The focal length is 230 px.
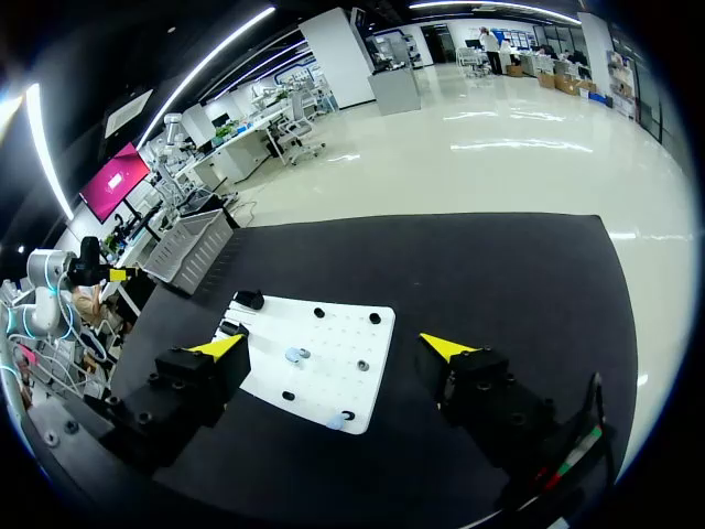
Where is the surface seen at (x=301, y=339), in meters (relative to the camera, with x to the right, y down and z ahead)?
(-0.052, 0.112, 0.299)

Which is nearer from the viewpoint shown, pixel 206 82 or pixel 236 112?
pixel 206 82

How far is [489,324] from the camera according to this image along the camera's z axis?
0.716 ft

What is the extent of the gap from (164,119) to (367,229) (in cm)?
292.7

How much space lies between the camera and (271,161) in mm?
3721

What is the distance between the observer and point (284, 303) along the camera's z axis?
0.355 metres

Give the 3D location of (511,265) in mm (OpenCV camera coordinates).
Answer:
(230, 10, 250)

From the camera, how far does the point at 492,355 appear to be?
0.067 m

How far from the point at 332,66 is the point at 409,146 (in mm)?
3327

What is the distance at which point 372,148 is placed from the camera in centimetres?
250.0

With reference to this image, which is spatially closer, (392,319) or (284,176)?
(392,319)

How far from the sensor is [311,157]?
303.5 cm

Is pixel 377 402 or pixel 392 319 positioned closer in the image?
pixel 377 402

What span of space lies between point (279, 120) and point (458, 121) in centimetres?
261.7

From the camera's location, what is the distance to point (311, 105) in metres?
4.271

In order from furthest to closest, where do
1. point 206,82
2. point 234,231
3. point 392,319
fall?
point 206,82 → point 234,231 → point 392,319

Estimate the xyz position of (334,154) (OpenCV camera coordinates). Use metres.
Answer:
(-0.065, -1.301, 2.756)

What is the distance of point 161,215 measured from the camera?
1783 mm

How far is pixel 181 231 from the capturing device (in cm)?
72.0

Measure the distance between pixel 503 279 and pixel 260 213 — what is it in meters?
2.476

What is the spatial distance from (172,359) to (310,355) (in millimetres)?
239

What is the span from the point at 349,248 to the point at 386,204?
4.610ft

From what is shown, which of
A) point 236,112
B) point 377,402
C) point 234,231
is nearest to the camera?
point 377,402
